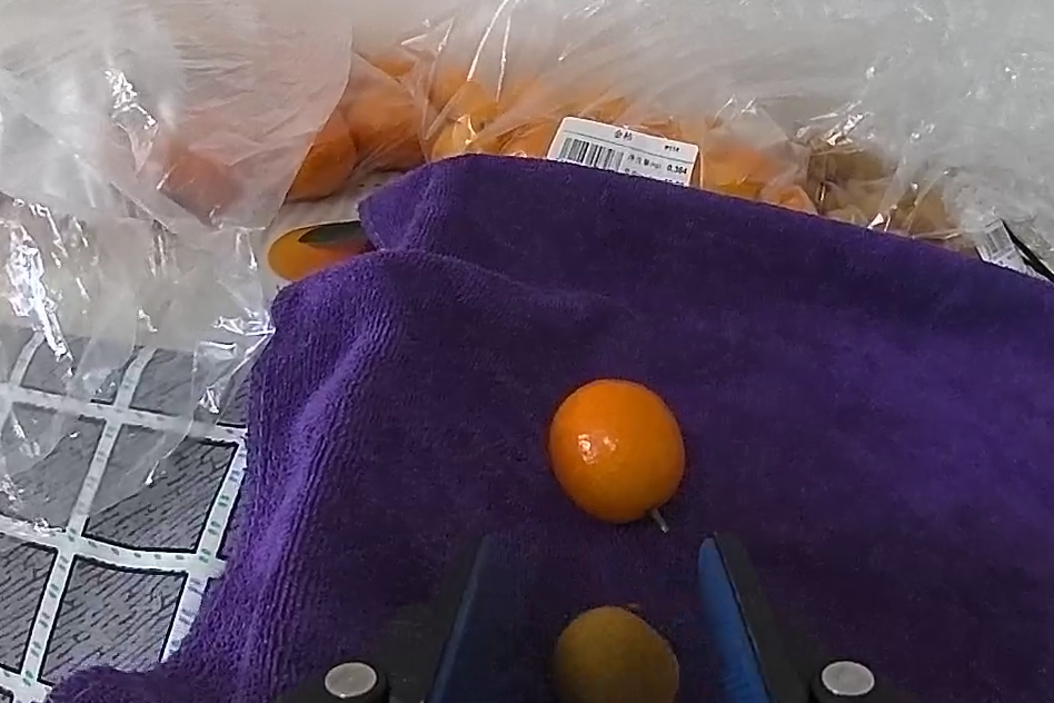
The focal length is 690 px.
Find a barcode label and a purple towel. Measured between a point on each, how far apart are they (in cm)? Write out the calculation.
Barcode label: pixel (586, 144), depth ≈ 25.9 cm
Purple towel: pixel (932, 439), depth ≈ 20.6 cm
Offset across the image ≈ 16.1 cm
Depth offset = 25.9 - 20.6 = 5.3 cm
Straight-line distance = √(offset across the image² + depth offset²) = √(16.1² + 5.3²) = 16.9 cm
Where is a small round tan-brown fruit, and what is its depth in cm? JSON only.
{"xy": [617, 675], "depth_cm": 11.6}
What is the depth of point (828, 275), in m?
0.233
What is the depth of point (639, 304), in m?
0.217
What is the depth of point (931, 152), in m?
0.279
